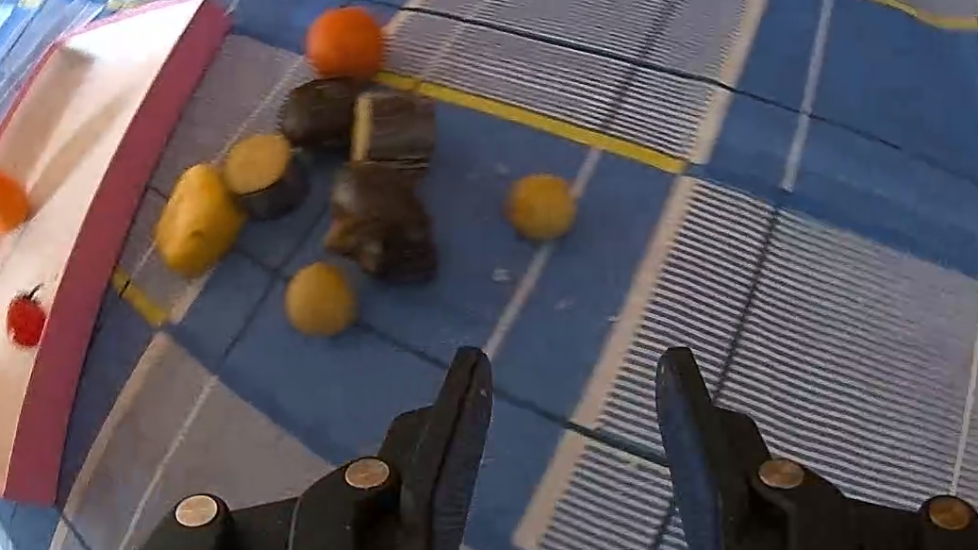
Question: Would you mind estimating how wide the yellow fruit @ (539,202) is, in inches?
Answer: The yellow fruit @ (539,202): about 1.0 in.

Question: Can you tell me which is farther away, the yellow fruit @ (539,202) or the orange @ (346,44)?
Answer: The orange lies farther out.

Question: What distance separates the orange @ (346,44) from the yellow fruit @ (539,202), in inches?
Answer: They're about 4.9 in apart.

